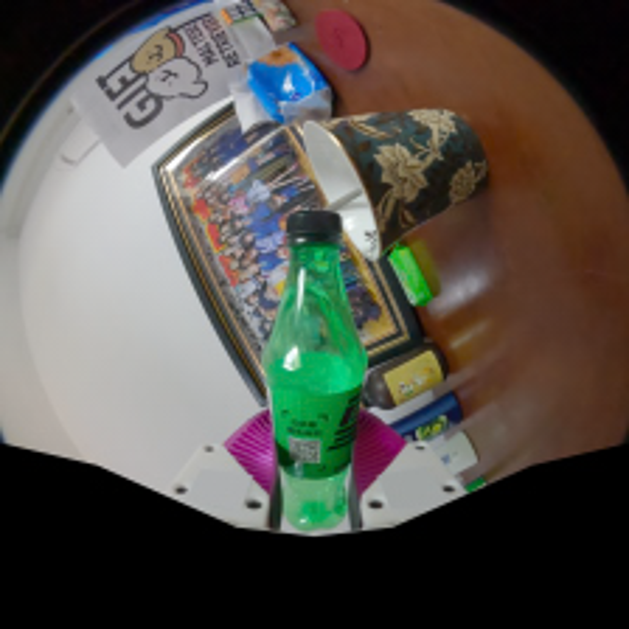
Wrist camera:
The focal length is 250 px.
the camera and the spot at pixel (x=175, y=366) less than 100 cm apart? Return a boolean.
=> true
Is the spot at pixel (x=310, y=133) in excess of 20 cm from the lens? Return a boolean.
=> false
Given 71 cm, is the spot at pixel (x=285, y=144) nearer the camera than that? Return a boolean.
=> true
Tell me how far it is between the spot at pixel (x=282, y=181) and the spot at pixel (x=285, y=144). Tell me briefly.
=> Looks like 7.9 cm.
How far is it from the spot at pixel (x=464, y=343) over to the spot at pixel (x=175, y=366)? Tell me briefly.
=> Estimated: 62.0 cm.
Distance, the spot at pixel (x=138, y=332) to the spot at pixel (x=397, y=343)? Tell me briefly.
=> About 63.5 cm.
